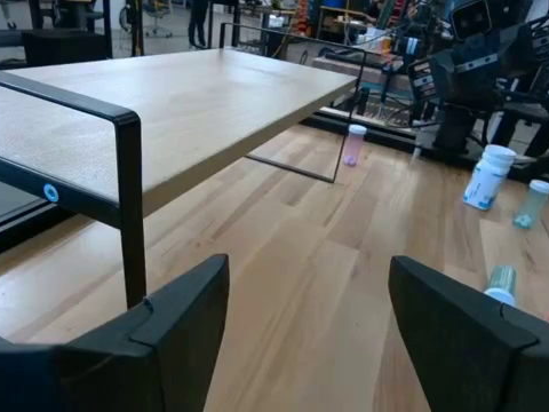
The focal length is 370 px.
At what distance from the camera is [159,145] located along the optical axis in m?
0.18

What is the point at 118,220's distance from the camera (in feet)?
0.44

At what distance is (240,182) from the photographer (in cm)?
48.6

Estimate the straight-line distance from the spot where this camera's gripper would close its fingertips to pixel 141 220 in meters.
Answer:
0.07

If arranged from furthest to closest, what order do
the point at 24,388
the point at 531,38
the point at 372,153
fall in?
the point at 372,153 > the point at 531,38 > the point at 24,388

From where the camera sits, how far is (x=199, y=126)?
0.704ft

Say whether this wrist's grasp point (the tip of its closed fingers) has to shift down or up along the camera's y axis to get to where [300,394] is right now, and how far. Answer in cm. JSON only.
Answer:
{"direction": "down", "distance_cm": 10.1}

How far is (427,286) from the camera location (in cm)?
8.3

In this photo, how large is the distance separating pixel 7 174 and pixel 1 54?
3.65 metres

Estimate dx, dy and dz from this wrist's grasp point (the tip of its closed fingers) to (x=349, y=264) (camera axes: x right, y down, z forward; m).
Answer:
(0.062, 0.038, 0.256)

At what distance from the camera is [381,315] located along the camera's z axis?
0.31m

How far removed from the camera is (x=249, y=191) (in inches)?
18.53

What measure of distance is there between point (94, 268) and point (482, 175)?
1.598ft

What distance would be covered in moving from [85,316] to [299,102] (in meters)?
0.23

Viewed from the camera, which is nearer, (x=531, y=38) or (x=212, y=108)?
(x=212, y=108)

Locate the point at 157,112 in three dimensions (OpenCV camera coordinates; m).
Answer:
(-0.070, -0.056, 0.224)

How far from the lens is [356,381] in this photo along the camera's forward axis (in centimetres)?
24.9

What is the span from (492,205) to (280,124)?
1.385 feet

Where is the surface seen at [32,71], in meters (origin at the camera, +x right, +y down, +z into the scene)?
(-0.175, -0.097, 0.270)

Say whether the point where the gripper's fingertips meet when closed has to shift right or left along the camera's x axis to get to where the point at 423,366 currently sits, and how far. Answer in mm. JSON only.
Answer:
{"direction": "right", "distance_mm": 23}

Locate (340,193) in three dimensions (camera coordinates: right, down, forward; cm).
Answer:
(8.9, -1.6, 50.0)

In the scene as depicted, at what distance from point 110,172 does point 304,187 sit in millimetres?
368

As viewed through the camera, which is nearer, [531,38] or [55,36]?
[531,38]

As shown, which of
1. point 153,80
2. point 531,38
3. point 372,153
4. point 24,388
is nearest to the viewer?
point 24,388

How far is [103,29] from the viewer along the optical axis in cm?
347.5

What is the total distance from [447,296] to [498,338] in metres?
0.02

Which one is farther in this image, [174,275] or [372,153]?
[372,153]
